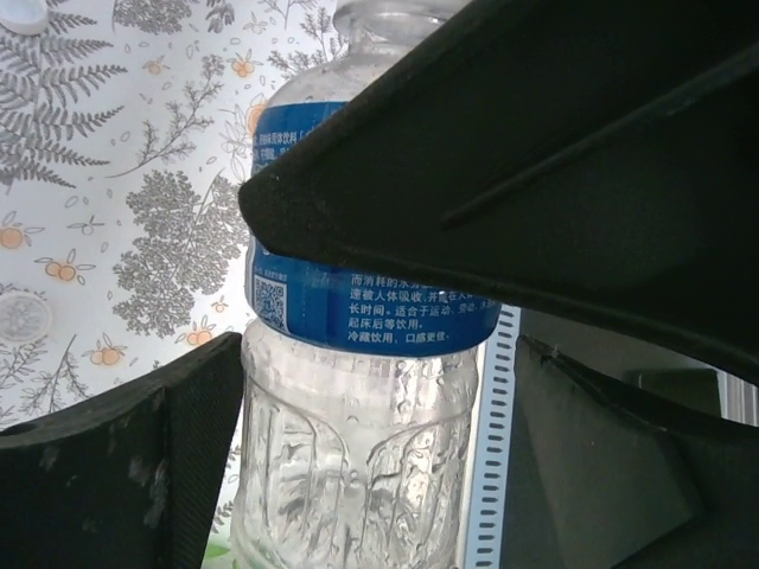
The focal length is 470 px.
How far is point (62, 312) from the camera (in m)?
0.297
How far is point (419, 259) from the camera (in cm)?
7.7
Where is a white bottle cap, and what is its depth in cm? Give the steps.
Pixel: (25, 313)
Edges: (26, 292), (26, 343)
Size in pixels = 343 - 292 = 51 px
Real size ≈ 3.2 cm
Depth = focal length * real size / size in pixels = 470 * 3.2 / 51 = 29.5 cm
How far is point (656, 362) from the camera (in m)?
0.507
